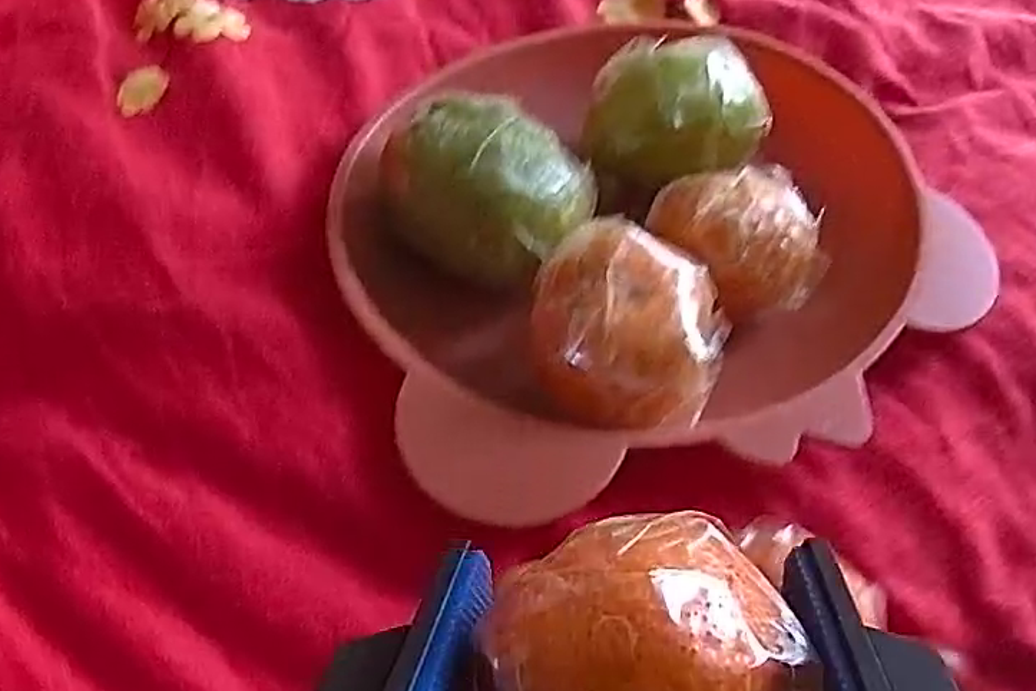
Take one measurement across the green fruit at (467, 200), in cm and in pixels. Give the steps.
Physical span ≈ 4.1 cm
Edge pixels: (419, 253), (541, 122)
Apparent span = √((541 - 419)² + (253 - 122)²) = 179 px
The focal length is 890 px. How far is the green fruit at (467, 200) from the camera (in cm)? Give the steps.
Distance from the camera = focal length · physical span / apparent span = 890 · 4.1 / 179 = 20.4 cm
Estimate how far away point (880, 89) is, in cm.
28.4
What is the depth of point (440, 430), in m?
0.176
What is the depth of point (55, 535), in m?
0.155
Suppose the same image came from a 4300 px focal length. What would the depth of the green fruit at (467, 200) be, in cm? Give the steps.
Distance from the camera = focal length · physical span / apparent span = 4300 · 4.1 / 179 = 98.5 cm
